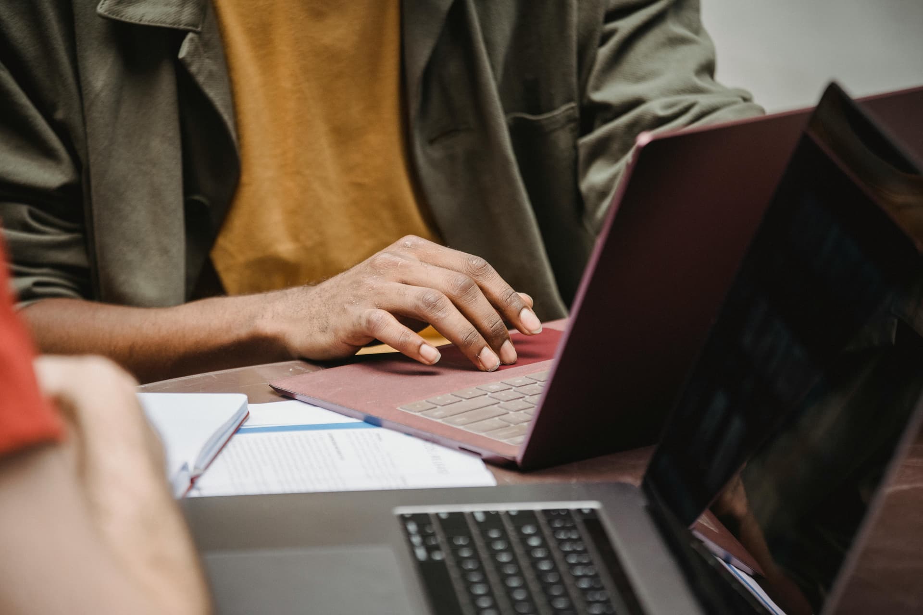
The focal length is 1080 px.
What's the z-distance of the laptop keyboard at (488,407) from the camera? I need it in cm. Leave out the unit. 77.8
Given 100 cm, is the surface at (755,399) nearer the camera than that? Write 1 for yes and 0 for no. 1
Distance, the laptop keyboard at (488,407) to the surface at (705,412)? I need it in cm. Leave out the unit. 17.3
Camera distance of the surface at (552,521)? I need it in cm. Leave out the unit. 62.4
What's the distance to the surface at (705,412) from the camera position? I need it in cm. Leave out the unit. 66.4
